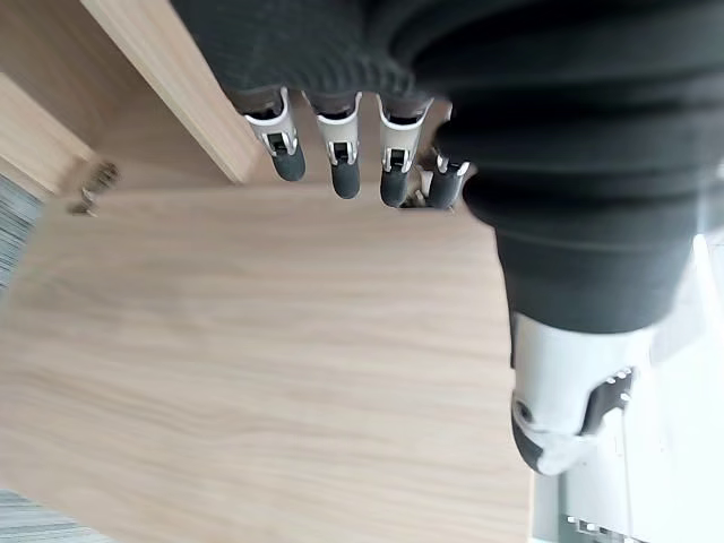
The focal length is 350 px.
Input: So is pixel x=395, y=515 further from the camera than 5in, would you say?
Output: yep
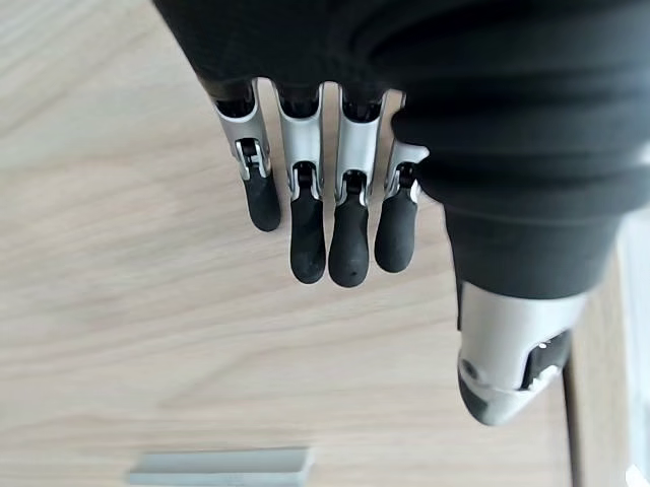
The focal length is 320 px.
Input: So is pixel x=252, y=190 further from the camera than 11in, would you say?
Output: nope
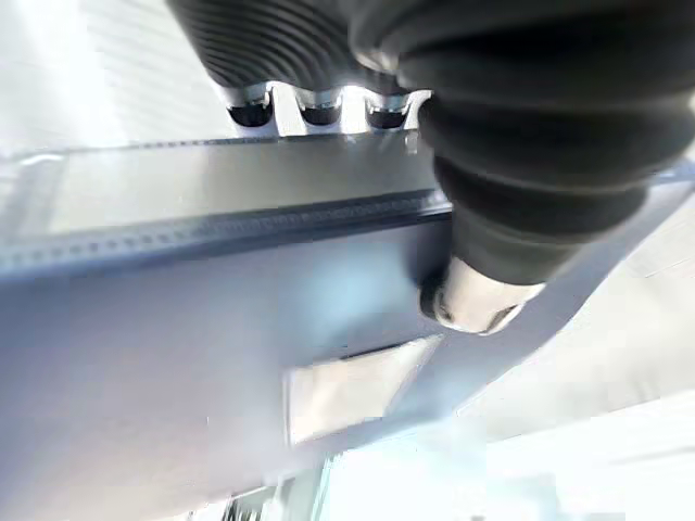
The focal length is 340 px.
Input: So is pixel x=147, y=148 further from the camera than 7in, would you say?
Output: nope
